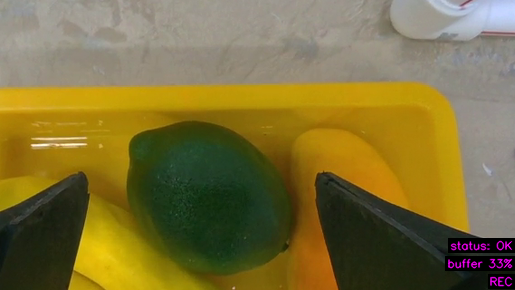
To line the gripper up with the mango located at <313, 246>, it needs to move fifty-two millimetres to the right.
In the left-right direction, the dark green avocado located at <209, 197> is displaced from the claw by three millimetres to the right.
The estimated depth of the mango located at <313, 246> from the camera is one hundred eighty-three millimetres.
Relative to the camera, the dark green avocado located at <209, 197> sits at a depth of one hundred sixty-eight millimetres.
